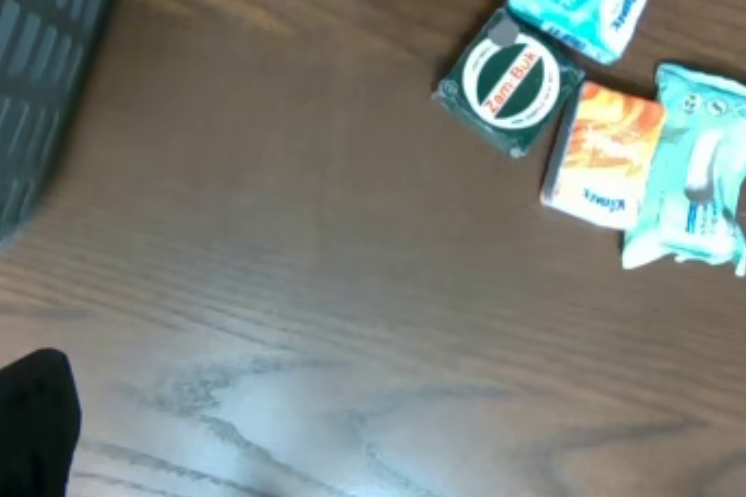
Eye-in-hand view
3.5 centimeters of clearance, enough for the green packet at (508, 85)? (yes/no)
No
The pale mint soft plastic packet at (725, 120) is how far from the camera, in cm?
40.0
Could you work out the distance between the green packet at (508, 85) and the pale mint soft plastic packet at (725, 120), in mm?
125
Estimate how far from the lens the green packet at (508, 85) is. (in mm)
402
